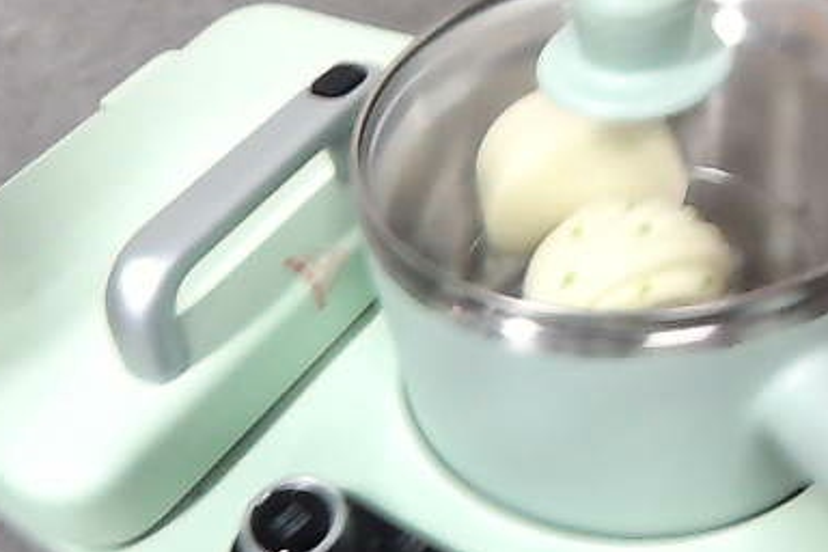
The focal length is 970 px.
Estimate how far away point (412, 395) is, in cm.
31.0
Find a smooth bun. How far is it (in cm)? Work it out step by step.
Position in the image: (576, 167)
Edge pixels: (476, 190), (663, 125)
Apparent size = √((663 - 476)² + (190 - 125)²) = 198 px
Actual size ≈ 5.9 cm
Depth = focal length · actual size / apparent size = 970 · 5.9 / 198 = 28.9 cm
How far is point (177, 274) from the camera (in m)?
0.302
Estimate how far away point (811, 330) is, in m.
0.227
